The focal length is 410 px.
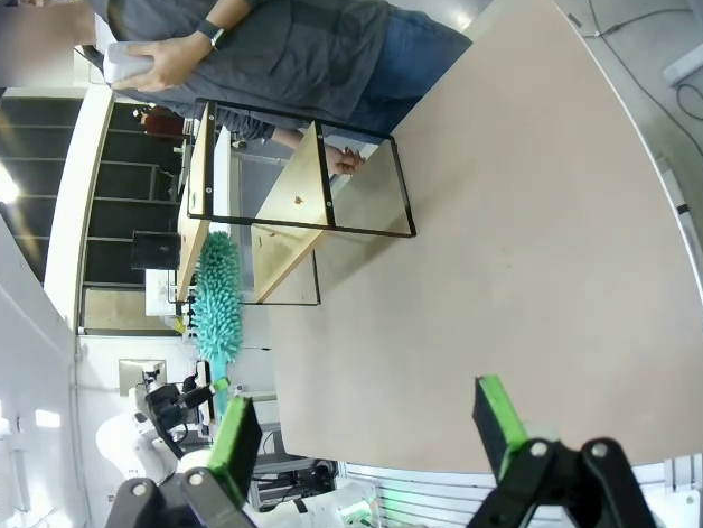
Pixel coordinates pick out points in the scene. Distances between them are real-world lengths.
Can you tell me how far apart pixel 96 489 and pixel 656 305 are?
5126 mm

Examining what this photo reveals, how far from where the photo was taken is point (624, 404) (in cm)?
32.5

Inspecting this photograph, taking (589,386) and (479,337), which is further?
(479,337)

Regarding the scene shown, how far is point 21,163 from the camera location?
3.56 metres

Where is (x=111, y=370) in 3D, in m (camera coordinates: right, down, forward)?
(-2.655, 1.161, 3.872)

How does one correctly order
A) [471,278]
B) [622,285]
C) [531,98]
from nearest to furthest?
[622,285]
[531,98]
[471,278]

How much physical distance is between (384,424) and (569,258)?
1.659 feet

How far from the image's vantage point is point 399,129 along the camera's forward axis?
0.77 m

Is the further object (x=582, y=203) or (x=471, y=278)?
(x=471, y=278)

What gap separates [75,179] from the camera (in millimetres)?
3863

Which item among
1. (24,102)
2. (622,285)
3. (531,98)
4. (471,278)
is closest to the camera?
(622,285)

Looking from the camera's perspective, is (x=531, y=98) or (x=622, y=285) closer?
(x=622, y=285)

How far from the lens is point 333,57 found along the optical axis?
695mm

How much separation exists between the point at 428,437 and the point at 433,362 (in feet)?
0.41

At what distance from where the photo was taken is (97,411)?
12.111ft

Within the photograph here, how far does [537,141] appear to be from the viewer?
0.45 metres

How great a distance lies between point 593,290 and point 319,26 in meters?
0.62

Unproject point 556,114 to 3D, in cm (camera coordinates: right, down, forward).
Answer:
(24.3, -17.8, 42.1)

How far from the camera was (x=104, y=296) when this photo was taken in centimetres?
400.1

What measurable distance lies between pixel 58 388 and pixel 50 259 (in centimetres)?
140.4

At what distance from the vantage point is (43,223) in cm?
363.0

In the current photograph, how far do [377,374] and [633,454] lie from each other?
21.76 inches

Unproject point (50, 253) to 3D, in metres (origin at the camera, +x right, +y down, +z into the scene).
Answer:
(-3.294, -0.136, 3.633)
